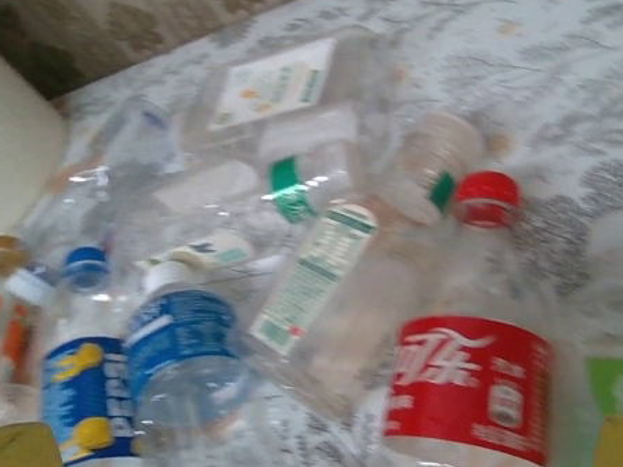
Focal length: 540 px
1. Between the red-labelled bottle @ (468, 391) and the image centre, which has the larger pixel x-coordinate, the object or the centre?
the object
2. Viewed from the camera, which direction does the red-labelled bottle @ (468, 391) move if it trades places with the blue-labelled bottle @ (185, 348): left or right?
left
